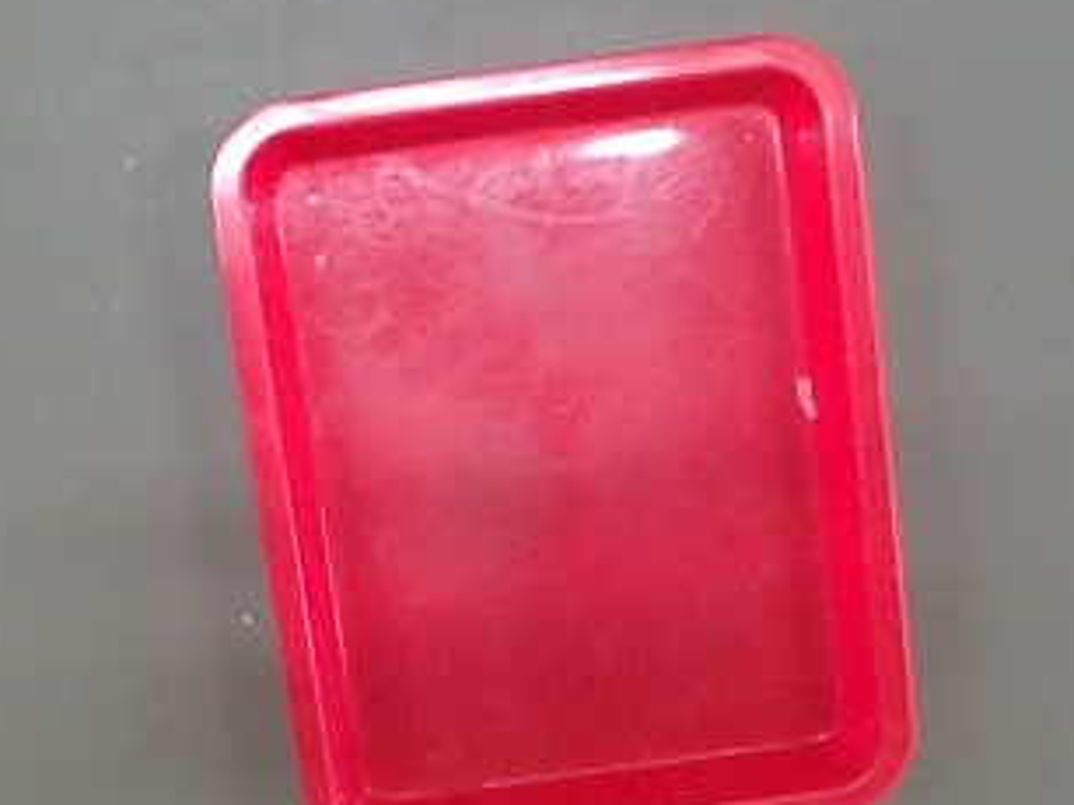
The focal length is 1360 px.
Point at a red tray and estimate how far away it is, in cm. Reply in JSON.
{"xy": [554, 316], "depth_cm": 58.5}
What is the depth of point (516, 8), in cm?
57.1
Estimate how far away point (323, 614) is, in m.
0.588
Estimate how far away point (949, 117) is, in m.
0.578
